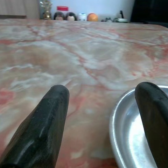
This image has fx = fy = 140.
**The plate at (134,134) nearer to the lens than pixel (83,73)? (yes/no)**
yes

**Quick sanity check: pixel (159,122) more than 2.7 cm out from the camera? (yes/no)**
yes

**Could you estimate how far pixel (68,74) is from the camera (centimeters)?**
around 30.7 cm

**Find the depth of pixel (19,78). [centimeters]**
around 28.7 cm

